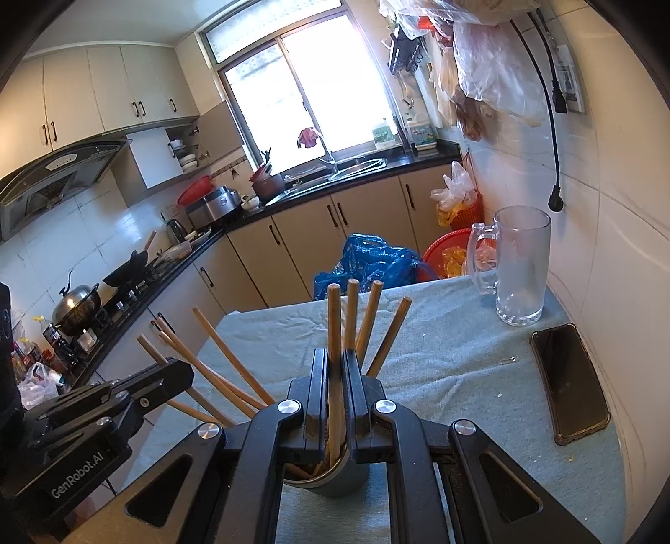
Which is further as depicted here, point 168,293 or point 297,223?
point 297,223

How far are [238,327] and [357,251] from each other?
0.464 m

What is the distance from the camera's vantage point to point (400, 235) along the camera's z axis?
132.7 centimetres

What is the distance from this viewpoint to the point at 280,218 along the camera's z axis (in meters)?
1.409

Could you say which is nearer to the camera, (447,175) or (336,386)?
(336,386)

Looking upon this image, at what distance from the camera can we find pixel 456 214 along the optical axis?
0.941m

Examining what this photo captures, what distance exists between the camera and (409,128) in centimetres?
132.6

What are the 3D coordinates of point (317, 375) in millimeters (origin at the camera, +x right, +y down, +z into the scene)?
(-5, 34, 99)

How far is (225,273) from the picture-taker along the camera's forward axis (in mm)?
1474

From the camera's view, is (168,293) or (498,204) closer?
(498,204)

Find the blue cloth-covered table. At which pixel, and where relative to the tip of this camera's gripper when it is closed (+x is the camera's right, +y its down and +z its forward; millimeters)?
(440, 368), offset (140, 66, 169)

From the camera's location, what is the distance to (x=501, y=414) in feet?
0.696

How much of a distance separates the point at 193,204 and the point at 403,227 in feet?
4.238

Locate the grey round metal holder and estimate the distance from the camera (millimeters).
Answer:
(335,481), 172 millimeters

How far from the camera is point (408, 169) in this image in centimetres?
112.6

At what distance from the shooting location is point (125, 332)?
804mm

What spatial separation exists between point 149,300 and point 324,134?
5.124 feet

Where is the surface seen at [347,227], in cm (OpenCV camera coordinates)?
(9.1, -33.7, 136.5)

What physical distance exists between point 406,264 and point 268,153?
1380mm
